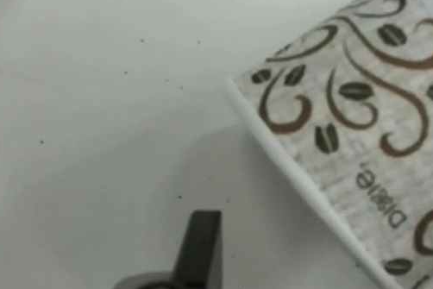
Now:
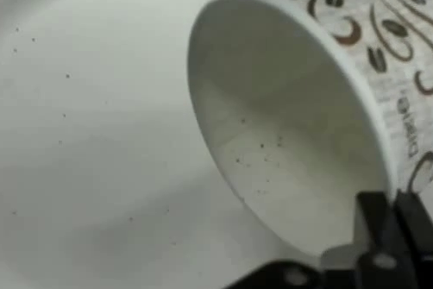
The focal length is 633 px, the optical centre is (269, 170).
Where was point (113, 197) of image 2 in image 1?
[186, 200]
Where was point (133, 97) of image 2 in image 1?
[210, 70]
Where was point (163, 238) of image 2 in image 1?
[248, 250]
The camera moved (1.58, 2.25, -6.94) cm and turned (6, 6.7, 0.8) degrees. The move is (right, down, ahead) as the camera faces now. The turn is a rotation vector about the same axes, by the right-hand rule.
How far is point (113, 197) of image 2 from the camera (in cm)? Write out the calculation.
Match in image 1: (186, 200)
Lens distortion: small
Without the rotation = (186, 200) rotated by (-6, -6.7, -0.8) degrees = (109, 270)
Disparity in y = 270 - 197 = 73 px
Pixels from centre = 270 - 170 = 100 px
Depth = (focal length * move down - pixels from centre * move ahead) / disparity = (633 * 2.25 - 100 * (-6.94)) / 73 = (1424.25 - (-694)) / 73 = 2118.25 / 73 = 29.0 cm
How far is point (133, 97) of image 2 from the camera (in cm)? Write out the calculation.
Match in image 1: (210, 70)
Lens distortion: small
Without the rotation = (210, 70) rotated by (-6, -6.7, -0.8) degrees = (134, 137)
Disparity in y = 137 - 97 = 40 px
Pixels from centre = 137 - 170 = -33 px
Depth = (focal length * move down - pixels from centre * move ahead) / disparity = (633 * 2.25 - (-33) * (-6.94)) / 40 = (1424.25 - 229.02) / 40 = 1195.23 / 40 = 29.9 cm
